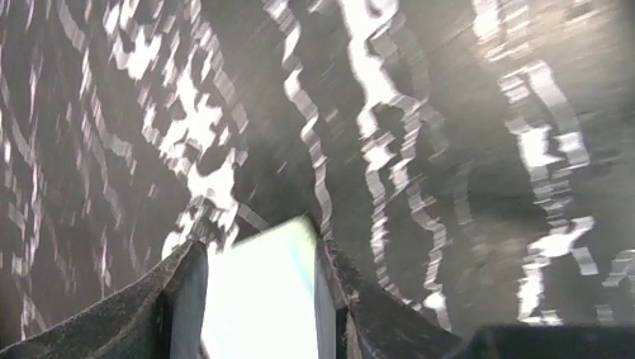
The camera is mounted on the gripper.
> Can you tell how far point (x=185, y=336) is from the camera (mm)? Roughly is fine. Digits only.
117
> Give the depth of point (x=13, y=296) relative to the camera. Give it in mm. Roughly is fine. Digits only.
381
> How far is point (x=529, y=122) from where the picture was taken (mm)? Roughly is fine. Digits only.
222
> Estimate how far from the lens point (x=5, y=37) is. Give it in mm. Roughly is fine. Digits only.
343
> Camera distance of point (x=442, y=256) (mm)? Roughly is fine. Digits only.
245
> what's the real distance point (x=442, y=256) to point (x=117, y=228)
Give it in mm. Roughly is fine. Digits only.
195
